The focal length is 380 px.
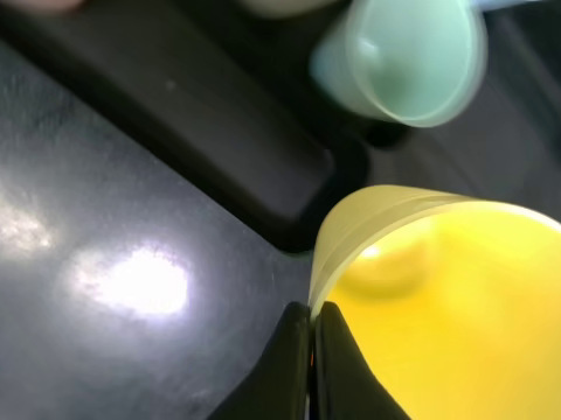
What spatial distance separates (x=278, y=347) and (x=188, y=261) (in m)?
0.197

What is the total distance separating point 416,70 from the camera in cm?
23.1

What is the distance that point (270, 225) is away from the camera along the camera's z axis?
10.88 inches

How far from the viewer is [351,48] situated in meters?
0.183

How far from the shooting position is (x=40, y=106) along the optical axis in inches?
8.59

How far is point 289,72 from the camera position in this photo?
0.846 ft

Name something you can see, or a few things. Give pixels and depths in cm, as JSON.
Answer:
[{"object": "black rack", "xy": [219, 130], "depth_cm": 25.2}]

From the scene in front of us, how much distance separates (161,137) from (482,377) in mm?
211

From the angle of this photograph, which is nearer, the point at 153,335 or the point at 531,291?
the point at 531,291

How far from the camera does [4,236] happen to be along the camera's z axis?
22.4 centimetres

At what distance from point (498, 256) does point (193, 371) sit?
23.0 centimetres

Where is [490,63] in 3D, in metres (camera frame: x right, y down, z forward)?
(0.175, -0.122, 0.309)

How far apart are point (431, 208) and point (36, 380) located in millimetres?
273

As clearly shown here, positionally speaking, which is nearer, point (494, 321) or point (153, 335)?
point (494, 321)

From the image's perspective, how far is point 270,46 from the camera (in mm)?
250

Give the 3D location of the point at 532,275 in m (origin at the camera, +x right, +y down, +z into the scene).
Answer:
(0.077, 0.020, 0.112)

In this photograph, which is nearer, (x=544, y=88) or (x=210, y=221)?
(x=210, y=221)

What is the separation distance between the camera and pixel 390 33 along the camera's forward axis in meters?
0.231
